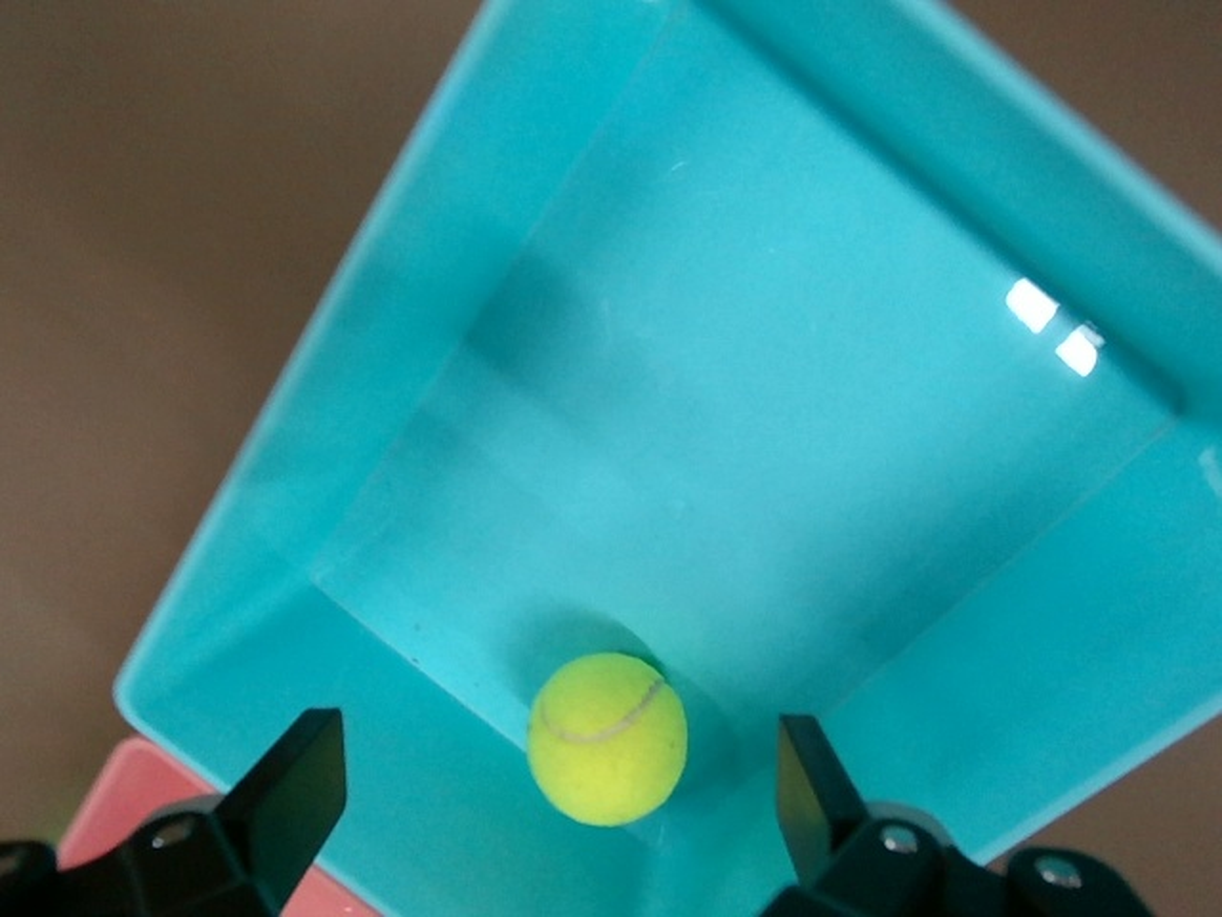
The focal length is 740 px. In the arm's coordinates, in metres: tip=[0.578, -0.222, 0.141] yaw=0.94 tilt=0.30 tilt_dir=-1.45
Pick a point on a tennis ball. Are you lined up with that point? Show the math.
Tennis ball: at (608, 725)
Going straight down, the gripper lands at: (662, 499)
Offset right in the picture ≈ -0.013 m
Offset up in the picture ≈ -0.072 m
Picture right, in the arm's axes = (cos(yaw), sin(yaw)) = (cos(0.94), sin(0.94)) = (0.590, 0.808)
Picture up, in the arm's axes = (-sin(yaw), cos(yaw)) = (-0.808, 0.590)
Move = offset right × picture right + offset up × picture up = -0.013 × (0.590, 0.808) + (-0.072) × (-0.808, 0.590) = (0.051, -0.053) m
Goal = tip + move = (0.578, -0.222) + (0.051, -0.053) = (0.629, -0.275) m
Distance to move = √(0.051² + (-0.053)²) = 0.074 m
Lined up (within 0.02 m)? 0.074 ≥ 0.02, so no
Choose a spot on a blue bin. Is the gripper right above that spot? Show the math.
Blue bin: at (749, 348)
Going straight down, the gripper lands at: (662, 499)
Offset right in the picture ≈ 0.031 m
Offset up in the picture ≈ 0.062 m
Picture right, in the arm's axes = (cos(yaw), sin(yaw)) = (cos(0.94), sin(0.94)) = (0.590, 0.808)
Picture up, in the arm's axes = (-sin(yaw), cos(yaw)) = (-0.808, 0.590)
Move = offset right × picture right + offset up × picture up = 0.031 × (0.590, 0.808) + 0.062 × (-0.808, 0.590) = (-0.032, 0.062) m
Goal = tip + move = (0.578, -0.222) + (-0.032, 0.062) = (0.546, -0.160) m
Distance to move = √((-0.032)² + 0.062²) = 0.070 m
Lined up (within 0.02 m)? 0.070 ≥ 0.02, so no
